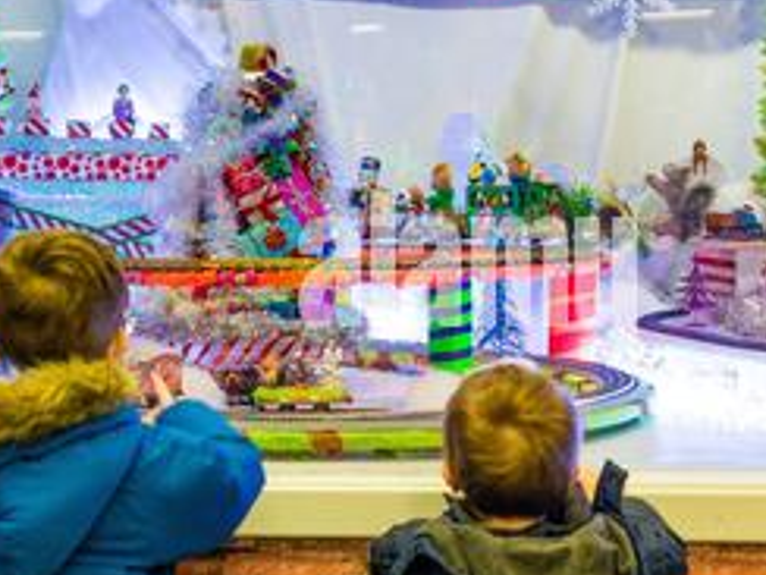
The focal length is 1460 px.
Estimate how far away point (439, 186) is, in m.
3.25
